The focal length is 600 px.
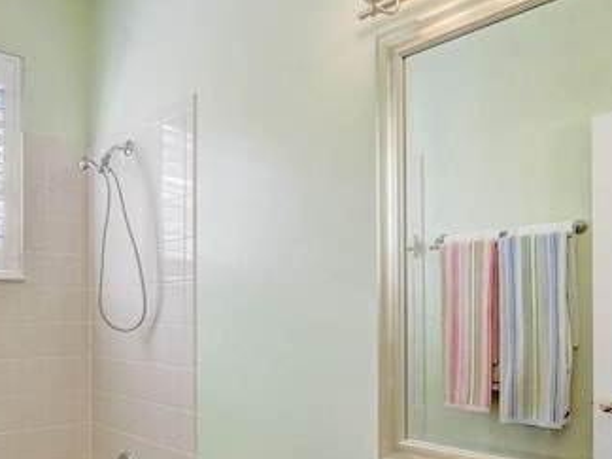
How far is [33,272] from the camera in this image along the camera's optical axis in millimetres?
2334

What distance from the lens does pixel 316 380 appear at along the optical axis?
5.19ft

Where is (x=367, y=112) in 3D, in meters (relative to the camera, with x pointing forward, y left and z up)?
(1.54, -0.14, 0.28)

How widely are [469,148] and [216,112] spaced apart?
0.90 meters

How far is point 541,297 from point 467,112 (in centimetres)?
43

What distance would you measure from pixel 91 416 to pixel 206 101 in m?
1.44

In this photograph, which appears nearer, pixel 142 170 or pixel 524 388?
pixel 524 388

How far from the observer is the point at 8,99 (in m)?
2.35

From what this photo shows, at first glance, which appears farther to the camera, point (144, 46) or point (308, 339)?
point (144, 46)

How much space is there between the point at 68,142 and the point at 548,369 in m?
2.11

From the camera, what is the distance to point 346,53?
5.28ft

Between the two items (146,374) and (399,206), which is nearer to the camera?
(399,206)

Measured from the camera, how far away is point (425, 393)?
138cm

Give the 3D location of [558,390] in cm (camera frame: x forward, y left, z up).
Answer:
(120, -47, -31)

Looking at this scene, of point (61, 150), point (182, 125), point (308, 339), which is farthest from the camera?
point (61, 150)

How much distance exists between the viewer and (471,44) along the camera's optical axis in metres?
1.39

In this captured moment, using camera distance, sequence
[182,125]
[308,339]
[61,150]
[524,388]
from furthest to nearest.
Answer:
[61,150] > [182,125] > [308,339] > [524,388]

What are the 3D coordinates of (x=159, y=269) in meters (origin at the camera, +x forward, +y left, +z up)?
(2.16, 0.54, -0.15)

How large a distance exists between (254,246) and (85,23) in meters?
1.54

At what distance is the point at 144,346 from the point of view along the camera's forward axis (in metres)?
2.20

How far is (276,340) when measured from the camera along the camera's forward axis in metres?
1.70

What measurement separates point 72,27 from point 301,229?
164 cm

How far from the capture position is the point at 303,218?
5.45 feet
